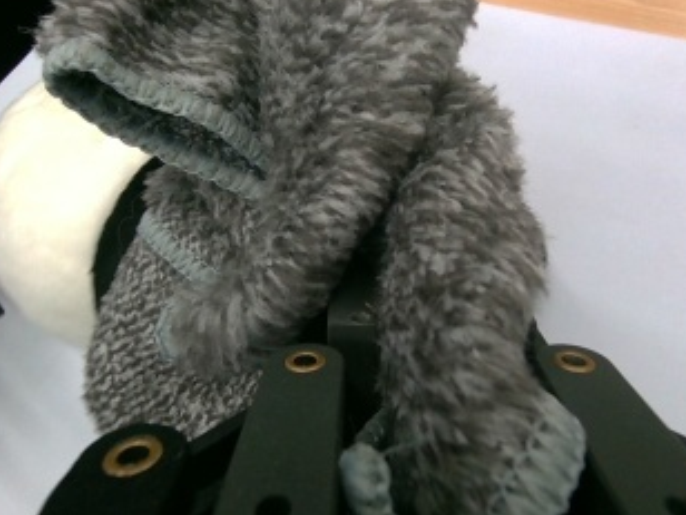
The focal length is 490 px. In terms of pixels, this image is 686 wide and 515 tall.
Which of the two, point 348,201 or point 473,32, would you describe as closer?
point 348,201

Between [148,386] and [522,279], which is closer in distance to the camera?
[522,279]

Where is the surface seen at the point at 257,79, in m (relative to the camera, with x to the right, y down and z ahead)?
(-0.018, -0.037, 0.102)

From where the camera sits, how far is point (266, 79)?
9.8 cm

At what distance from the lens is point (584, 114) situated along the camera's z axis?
24.6 cm

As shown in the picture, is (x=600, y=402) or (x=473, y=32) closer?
(x=600, y=402)

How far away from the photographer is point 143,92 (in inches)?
3.78

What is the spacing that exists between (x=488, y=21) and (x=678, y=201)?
0.526 feet

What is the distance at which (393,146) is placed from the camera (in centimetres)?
8.3

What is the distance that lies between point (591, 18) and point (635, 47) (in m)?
0.06

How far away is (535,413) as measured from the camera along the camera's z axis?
0.194 feet

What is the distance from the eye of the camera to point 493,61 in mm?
280

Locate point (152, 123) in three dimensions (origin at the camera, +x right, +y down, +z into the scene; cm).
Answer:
(-4.2, -2.9, 10.9)

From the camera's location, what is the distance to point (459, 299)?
0.227 ft

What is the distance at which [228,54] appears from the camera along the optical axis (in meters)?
0.10

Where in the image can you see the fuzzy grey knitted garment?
(346, 212)

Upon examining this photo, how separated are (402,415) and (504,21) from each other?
294 mm

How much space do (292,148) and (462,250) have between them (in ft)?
0.12
